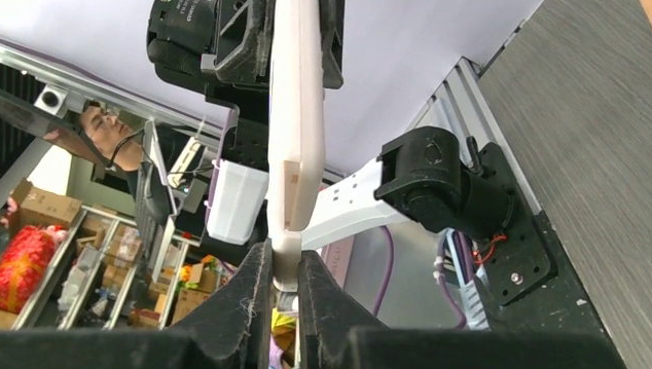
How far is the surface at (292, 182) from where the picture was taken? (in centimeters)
12.1 centimeters
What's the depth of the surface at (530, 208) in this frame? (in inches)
18.3 inches
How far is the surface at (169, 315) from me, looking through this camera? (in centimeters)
366.5 centimeters
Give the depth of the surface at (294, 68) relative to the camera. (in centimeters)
12.9 centimeters
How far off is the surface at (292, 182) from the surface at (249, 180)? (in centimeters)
32.8 centimeters
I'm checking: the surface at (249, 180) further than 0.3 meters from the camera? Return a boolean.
true
